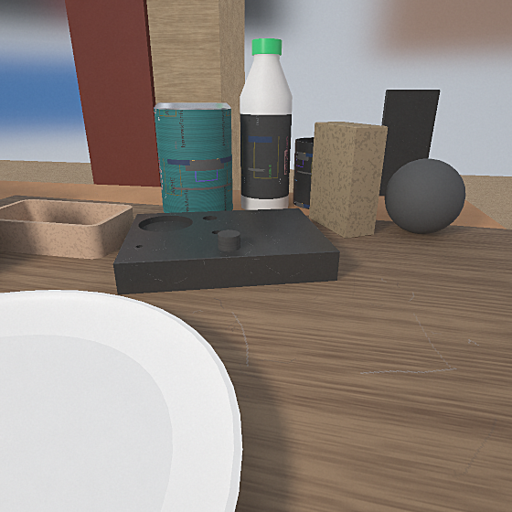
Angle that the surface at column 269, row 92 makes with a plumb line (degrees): 22
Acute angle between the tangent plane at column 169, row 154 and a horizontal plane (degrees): 90
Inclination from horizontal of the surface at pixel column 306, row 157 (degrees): 90
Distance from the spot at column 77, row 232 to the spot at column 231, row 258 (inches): 5.0
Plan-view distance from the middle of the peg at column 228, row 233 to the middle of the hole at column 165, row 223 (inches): 3.0
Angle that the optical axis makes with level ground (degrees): 23
